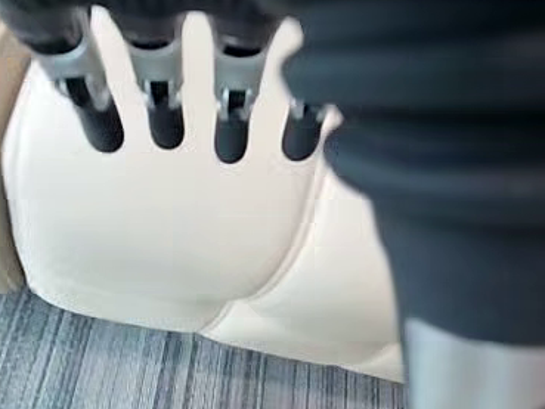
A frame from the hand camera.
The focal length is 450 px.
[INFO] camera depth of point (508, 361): 7.5 cm.
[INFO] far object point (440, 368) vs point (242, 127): Point (242, 127).
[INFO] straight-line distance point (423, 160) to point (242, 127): 11.3 cm.
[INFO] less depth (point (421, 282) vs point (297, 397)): Point (421, 282).
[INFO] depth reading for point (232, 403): 60.7 cm.
